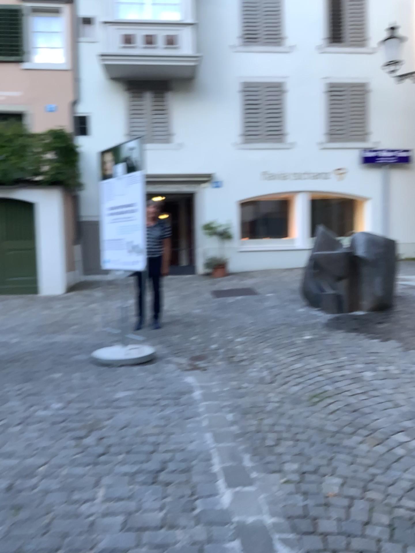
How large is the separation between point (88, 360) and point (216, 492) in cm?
281

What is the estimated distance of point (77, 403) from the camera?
3.63 m

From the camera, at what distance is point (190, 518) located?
2.14m

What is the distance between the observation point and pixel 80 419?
3.33 meters

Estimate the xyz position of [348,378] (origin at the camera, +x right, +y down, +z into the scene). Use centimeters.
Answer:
(121, 92, 399)

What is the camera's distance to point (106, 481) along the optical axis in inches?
97.4

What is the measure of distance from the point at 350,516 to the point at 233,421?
123cm

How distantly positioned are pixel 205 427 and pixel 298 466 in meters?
0.77

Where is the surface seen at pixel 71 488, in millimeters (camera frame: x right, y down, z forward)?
(-702, 1131, 2420)

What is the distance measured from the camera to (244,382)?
13.4 feet

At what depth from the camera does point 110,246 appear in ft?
16.1

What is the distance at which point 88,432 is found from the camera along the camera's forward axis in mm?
3104

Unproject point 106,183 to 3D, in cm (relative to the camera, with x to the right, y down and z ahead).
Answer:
(-106, -91, 491)

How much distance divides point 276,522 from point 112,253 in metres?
3.39

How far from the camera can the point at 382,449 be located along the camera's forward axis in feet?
9.02

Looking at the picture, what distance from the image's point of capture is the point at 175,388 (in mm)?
3971
